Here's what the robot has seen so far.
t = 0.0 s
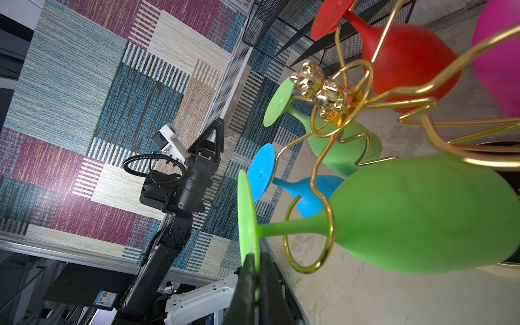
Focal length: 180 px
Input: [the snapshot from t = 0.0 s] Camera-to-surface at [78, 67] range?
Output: Roughly 588 mm.
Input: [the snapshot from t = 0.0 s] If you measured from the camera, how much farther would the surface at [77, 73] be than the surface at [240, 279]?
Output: Roughly 515 mm farther from the camera.
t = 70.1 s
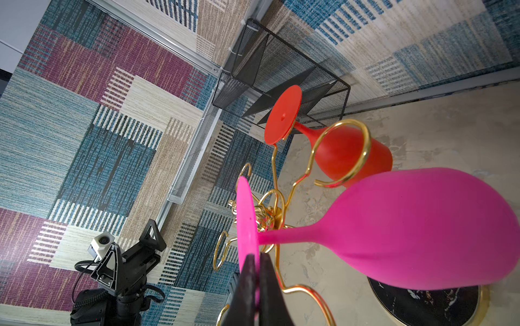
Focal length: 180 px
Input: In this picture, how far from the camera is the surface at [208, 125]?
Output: The camera is 735 mm from the surface at [208, 125].
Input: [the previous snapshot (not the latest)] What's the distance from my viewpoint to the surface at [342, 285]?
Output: The surface at [342, 285] sits about 402 mm away.
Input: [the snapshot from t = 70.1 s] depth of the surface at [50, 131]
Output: Close to 592 mm.
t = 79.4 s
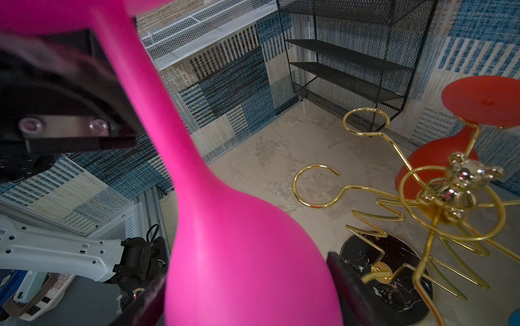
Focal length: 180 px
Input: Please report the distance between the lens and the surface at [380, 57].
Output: That's 497 mm.
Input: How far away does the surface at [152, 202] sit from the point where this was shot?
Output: 665 mm.
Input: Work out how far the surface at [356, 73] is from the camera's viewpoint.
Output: 570 mm, roughly.
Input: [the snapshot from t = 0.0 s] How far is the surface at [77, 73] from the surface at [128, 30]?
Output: I get 207 mm.
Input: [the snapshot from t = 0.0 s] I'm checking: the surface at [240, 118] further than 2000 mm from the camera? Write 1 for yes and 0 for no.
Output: 0
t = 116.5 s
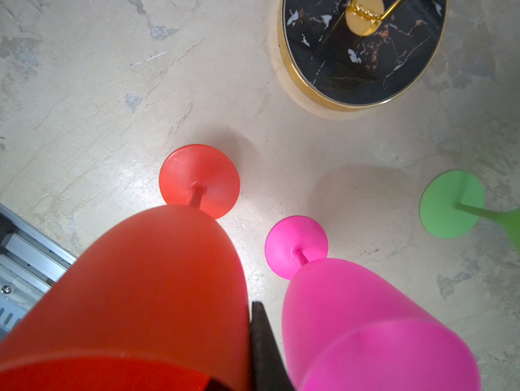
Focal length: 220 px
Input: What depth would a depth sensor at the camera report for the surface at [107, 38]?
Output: 210 mm.
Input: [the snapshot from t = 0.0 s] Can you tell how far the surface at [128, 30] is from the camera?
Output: 608 mm from the camera.
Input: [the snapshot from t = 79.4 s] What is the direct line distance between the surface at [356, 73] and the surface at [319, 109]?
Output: About 175 mm.
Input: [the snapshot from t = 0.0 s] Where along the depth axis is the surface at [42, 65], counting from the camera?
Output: The camera is 563 mm from the surface at [42, 65].
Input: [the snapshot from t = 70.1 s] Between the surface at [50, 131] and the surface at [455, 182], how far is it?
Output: Somewhere around 934 mm.
